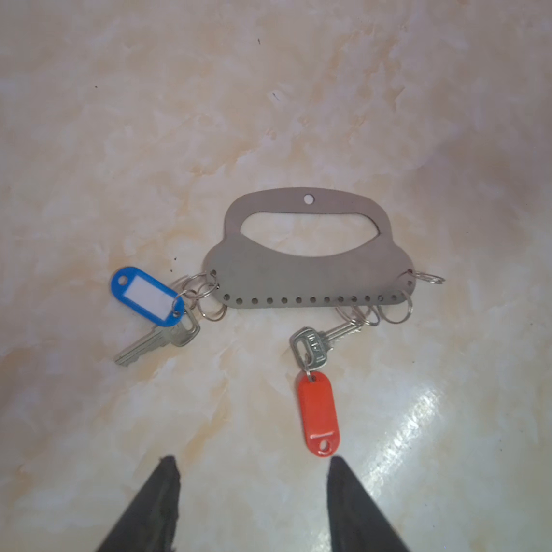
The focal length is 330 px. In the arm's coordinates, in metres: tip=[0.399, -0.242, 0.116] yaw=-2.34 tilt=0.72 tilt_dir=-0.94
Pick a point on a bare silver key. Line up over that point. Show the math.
Bare silver key: at (177, 334)
Spot straight below the gripper: (219, 424)
Error right in the image ~ -0.027 m
Error up in the image ~ 0.050 m
Image right, in the arm's axes = (cos(yaw), sin(yaw)) = (cos(-2.34), sin(-2.34)) = (-0.696, -0.718)
Image up, in the arm's axes = (-sin(yaw), cos(yaw)) = (0.718, -0.696)
Move = error right * image right + error up * image up = -0.027 * (-0.696, -0.718) + 0.050 * (0.718, -0.696) = (0.055, -0.015) m
Goal = tip + move = (0.399, -0.242) + (0.055, -0.015) = (0.454, -0.257) m
Length of the move = sqrt(0.055**2 + (-0.015)**2) = 0.057 m
Lined up before moving (within 0.02 m)? 0.057 >= 0.02, so no
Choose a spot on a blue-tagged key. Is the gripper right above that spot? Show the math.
Blue-tagged key: at (138, 290)
Spot straight below the gripper: (219, 424)
Error right in the image ~ -0.053 m
Error up in the image ~ 0.076 m
Image right, in the arm's axes = (cos(yaw), sin(yaw)) = (cos(-2.34), sin(-2.34)) = (-0.696, -0.718)
Image up, in the arm's axes = (-sin(yaw), cos(yaw)) = (0.718, -0.696)
Move = error right * image right + error up * image up = -0.053 * (-0.696, -0.718) + 0.076 * (0.718, -0.696) = (0.091, -0.015) m
Goal = tip + move = (0.399, -0.242) + (0.091, -0.015) = (0.490, -0.257) m
Length of the move = sqrt(0.091**2 + (-0.015)**2) = 0.092 m
Lined up (within 0.02 m)? 0.092 >= 0.02, so no
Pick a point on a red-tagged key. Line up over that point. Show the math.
Red-tagged key: at (316, 393)
Spot straight below the gripper: (219, 424)
Error right in the image ~ 0.061 m
Error up in the image ~ 0.016 m
Image right, in the arm's axes = (cos(yaw), sin(yaw)) = (cos(-2.34), sin(-2.34)) = (-0.696, -0.718)
Image up, in the arm's axes = (-sin(yaw), cos(yaw)) = (0.718, -0.696)
Move = error right * image right + error up * image up = 0.061 * (-0.696, -0.718) + 0.016 * (0.718, -0.696) = (-0.031, -0.055) m
Goal = tip + move = (0.399, -0.242) + (-0.031, -0.055) = (0.368, -0.297) m
Length of the move = sqrt((-0.031)**2 + (-0.055)**2) = 0.063 m
Lined up before moving (within 0.02 m)? 0.063 >= 0.02, so no
